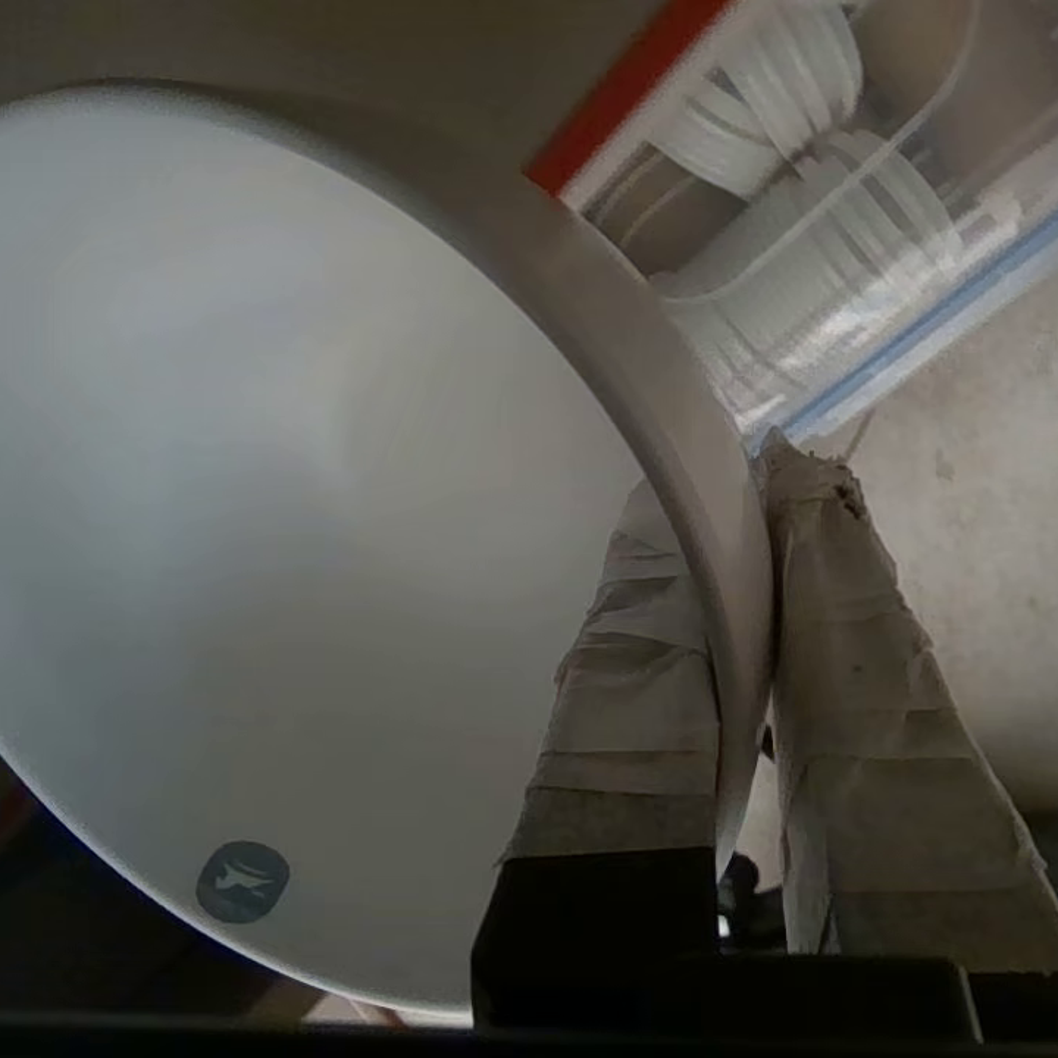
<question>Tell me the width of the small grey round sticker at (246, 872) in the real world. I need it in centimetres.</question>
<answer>Looks like 1.1 centimetres.</answer>
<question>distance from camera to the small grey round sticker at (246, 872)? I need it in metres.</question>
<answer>Somewhere near 0.130 metres.</answer>
